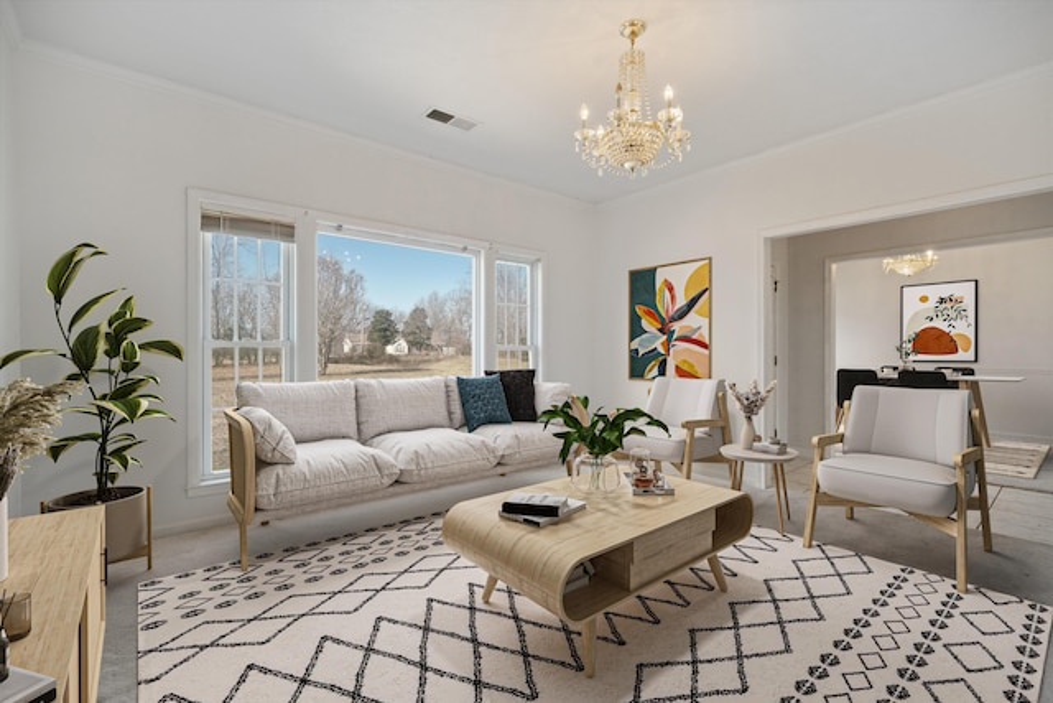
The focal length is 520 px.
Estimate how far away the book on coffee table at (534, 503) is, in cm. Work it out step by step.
Edges: (502, 502), (567, 507)
True size ≈ 26.2 cm
Size in pixels = √((567 - 502)² + (507 - 502)²) = 65 px
Distance = focal length × true size / size in pixels = 520 × 26.2 / 65 = 209.6 cm
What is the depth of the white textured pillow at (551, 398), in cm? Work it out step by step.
Edges: (535, 391), (573, 391)
True size ≈ 31.8 cm
Size in pixels = 573 - 535 = 38 px
Distance = focal length × true size / size in pixels = 520 × 31.8 / 38 = 435.2 cm
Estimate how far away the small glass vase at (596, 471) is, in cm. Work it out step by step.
Edges: (571, 474), (620, 474)
True size ≈ 23.5 cm
Size in pixels = 620 - 571 = 49 px
Distance = focal length × true size / size in pixels = 520 × 23.5 / 49 = 249.4 cm
